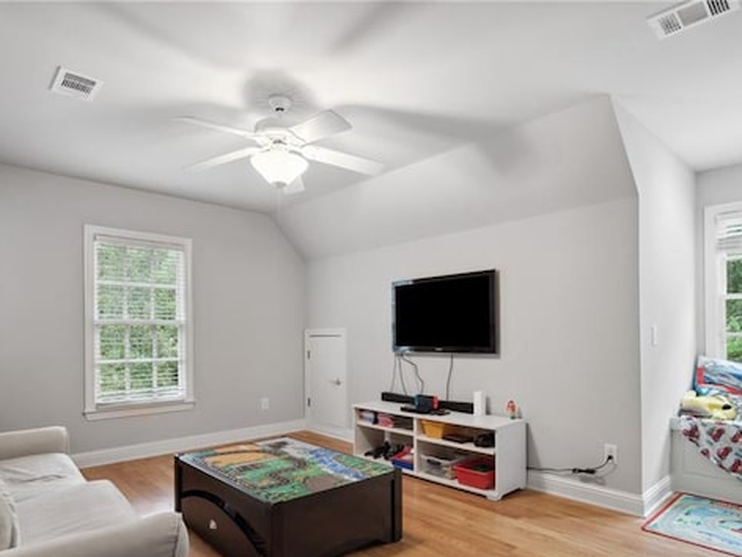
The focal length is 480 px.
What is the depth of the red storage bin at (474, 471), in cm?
353.7
